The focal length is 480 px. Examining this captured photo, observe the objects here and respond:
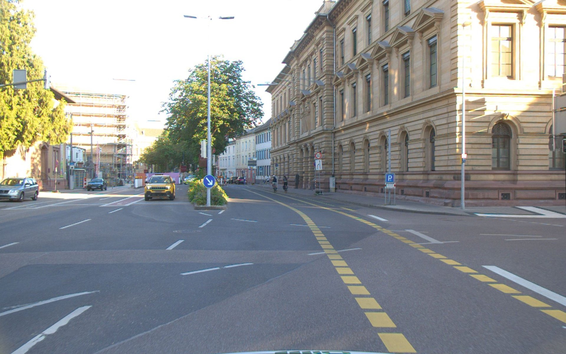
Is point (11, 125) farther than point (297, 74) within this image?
No

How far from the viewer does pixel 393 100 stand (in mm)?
32808

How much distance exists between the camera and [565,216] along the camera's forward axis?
20.8 meters

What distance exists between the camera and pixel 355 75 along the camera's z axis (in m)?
39.9

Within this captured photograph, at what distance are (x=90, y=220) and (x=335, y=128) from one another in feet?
106

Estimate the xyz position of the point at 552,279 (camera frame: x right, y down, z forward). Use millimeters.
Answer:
(4162, 1572, 7480)

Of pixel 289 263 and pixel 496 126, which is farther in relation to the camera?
pixel 496 126

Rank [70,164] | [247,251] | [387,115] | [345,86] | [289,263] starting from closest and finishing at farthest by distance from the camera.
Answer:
[289,263], [247,251], [387,115], [345,86], [70,164]

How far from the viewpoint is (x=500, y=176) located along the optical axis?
25.0 meters

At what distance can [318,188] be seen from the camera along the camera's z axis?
48.3m

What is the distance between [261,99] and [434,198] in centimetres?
1416

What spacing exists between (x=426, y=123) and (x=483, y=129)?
368 centimetres

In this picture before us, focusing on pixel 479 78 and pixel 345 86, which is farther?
pixel 345 86

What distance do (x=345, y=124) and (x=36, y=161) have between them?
30.6m

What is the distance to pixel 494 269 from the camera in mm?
8196

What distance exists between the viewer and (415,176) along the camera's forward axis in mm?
28986

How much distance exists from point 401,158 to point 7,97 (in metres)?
29.6

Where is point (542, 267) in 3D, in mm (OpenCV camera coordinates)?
(4571, 1587, 8539)

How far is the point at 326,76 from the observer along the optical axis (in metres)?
46.2

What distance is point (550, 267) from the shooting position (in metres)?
8.50

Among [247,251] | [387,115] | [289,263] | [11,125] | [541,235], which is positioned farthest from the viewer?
[11,125]

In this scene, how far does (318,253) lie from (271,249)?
1.14m

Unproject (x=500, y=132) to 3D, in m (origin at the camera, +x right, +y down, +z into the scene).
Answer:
(11.28, -2.08, 25.26)
